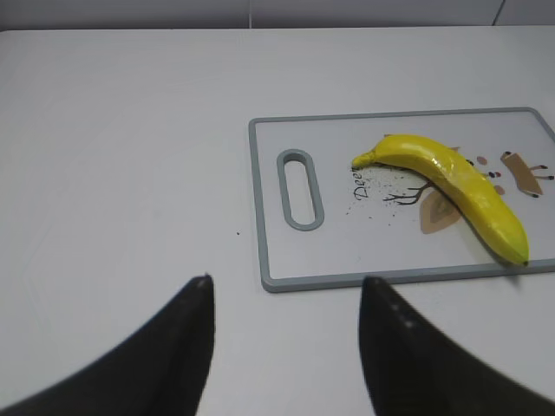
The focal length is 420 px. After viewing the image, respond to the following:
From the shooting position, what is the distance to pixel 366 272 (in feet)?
1.27

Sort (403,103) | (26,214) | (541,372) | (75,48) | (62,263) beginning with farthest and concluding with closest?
(75,48)
(403,103)
(26,214)
(62,263)
(541,372)

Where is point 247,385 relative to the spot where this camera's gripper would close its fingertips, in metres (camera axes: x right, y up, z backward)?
(-0.027, -0.113, -0.207)

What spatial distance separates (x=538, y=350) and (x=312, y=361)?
0.18 metres

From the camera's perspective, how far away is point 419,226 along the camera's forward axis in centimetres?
42.2

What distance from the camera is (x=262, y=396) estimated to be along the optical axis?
0.32m

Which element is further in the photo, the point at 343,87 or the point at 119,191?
the point at 343,87

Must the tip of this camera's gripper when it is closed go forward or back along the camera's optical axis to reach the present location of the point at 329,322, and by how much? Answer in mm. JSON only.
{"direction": "forward", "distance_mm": 241}

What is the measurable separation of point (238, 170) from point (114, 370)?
1.334ft

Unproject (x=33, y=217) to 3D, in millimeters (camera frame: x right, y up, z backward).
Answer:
(-247, -22, -430)

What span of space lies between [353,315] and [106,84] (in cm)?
44.4

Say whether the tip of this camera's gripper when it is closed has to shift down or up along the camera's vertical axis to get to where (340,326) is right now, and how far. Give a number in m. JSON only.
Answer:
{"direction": "down", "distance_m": 0.078}

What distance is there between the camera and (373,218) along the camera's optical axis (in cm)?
42.8

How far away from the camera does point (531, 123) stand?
52.7cm

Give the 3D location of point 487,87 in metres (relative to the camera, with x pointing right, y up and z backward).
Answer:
(0.280, 0.145, -0.579)

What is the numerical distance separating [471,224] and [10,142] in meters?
0.52

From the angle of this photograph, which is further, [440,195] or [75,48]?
[75,48]

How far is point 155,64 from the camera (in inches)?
23.99

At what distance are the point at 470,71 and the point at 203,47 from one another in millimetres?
388

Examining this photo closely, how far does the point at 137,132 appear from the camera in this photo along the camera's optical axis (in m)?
0.52

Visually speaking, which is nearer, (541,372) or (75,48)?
(541,372)

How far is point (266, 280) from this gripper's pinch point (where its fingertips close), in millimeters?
264

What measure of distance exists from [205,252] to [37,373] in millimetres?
161

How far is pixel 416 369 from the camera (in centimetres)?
7.6

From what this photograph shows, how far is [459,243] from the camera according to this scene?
0.41 meters

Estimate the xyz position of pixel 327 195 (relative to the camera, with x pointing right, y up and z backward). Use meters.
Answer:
(0.050, 0.000, -0.448)

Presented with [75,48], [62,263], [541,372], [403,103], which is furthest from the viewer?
[75,48]
